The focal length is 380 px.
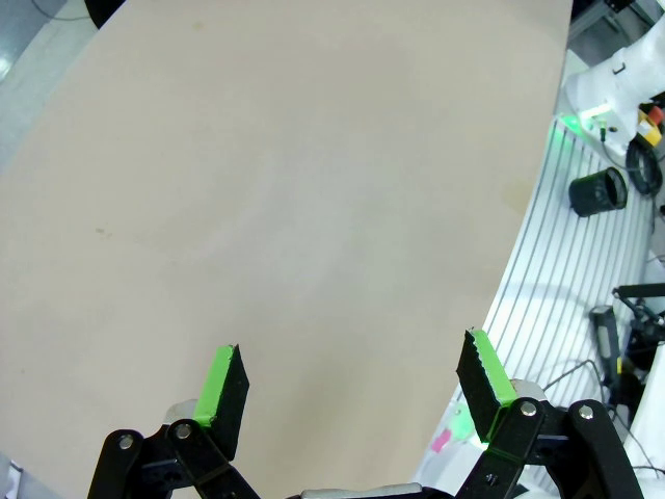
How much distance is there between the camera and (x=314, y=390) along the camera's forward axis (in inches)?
14.91

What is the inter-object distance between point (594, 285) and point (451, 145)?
0.484 m

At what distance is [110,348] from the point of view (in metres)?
0.341

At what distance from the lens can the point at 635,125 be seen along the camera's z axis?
23.50 inches

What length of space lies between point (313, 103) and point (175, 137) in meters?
0.160

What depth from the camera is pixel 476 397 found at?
0.383 feet

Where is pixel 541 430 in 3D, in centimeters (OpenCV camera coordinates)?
(6.0, 5.0, 8.8)

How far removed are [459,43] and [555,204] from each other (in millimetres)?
366

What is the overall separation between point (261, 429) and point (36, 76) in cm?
169.9

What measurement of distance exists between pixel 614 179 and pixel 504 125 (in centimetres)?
31.8

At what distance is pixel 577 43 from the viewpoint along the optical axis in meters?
1.308

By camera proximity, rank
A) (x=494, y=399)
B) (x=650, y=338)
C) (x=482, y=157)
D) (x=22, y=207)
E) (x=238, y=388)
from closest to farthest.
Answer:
(x=494, y=399) → (x=238, y=388) → (x=22, y=207) → (x=482, y=157) → (x=650, y=338)

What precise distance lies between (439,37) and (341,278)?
362 mm

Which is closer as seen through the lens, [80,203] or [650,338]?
[80,203]

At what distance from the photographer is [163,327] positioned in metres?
0.355

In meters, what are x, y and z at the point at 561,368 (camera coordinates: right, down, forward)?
(0.440, 0.217, 0.608)

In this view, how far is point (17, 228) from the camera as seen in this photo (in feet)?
1.074

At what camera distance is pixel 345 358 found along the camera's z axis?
38.8 centimetres

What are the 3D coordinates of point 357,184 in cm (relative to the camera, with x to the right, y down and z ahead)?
(2.8, -7.7, 40.9)

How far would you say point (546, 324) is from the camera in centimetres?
60.6

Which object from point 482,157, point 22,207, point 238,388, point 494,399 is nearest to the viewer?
point 494,399

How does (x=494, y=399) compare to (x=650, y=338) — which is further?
(x=650, y=338)

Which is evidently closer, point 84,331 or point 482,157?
point 84,331
